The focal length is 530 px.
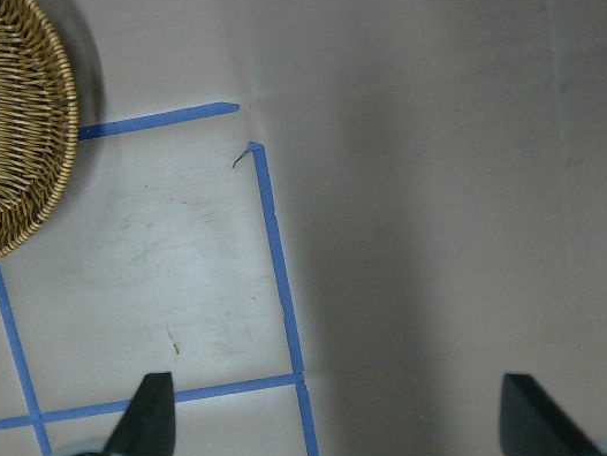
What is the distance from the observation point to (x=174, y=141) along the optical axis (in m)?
0.423

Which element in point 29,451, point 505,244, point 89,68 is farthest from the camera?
point 29,451

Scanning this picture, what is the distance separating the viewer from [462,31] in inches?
16.21

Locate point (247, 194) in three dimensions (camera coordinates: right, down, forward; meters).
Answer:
(-0.046, -0.028, 0.433)

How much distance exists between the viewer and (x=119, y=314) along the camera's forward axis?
45.1 centimetres

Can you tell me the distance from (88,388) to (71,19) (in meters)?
0.309

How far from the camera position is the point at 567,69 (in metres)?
0.420

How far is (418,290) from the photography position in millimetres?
452

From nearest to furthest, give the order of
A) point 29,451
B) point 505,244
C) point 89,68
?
point 89,68 → point 505,244 → point 29,451

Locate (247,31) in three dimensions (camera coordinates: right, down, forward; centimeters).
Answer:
(-4.4, -15.2, 40.8)

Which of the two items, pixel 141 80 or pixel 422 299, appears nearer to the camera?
pixel 141 80

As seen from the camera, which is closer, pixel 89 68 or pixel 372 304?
pixel 89 68

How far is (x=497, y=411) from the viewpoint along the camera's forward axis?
1.563 ft

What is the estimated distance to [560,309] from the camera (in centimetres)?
45.8

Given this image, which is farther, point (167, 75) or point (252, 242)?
point (252, 242)

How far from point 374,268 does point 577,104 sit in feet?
0.676

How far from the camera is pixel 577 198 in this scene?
0.440 m

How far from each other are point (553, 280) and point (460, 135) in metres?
0.146

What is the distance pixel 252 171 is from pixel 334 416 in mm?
227

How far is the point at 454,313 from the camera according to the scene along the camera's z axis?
0.457 meters

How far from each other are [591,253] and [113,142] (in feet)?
1.319

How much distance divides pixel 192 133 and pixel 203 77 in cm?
4.4

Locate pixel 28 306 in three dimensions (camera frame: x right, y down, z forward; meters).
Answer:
(-0.235, 0.067, 0.448)
